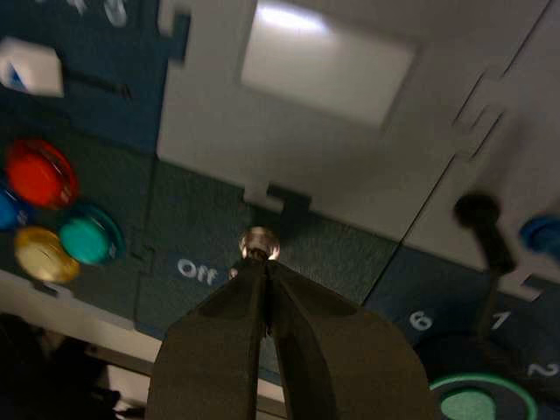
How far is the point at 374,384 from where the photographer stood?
72mm

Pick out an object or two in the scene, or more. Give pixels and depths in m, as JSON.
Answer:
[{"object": "switch", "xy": [260, 243], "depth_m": 0.151}]

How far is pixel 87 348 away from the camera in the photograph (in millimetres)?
513

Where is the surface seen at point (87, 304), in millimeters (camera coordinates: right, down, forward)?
(-106, 52, 194)

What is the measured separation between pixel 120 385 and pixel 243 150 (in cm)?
52.2

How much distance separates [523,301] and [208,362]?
0.429ft

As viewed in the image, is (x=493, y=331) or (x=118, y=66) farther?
(x=493, y=331)

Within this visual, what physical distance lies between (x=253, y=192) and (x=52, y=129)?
0.283 ft

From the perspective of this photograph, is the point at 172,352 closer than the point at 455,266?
Yes

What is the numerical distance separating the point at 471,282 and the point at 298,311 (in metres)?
0.09

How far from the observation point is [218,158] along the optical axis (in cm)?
13.9

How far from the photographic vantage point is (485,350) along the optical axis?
0.15 m

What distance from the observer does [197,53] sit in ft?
0.40

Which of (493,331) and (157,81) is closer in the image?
(157,81)

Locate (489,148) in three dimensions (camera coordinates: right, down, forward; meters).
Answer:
(0.065, -0.019, 0.123)

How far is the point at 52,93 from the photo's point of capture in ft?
0.41

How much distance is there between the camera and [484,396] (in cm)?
14.7

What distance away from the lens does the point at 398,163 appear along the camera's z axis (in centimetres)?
13.0
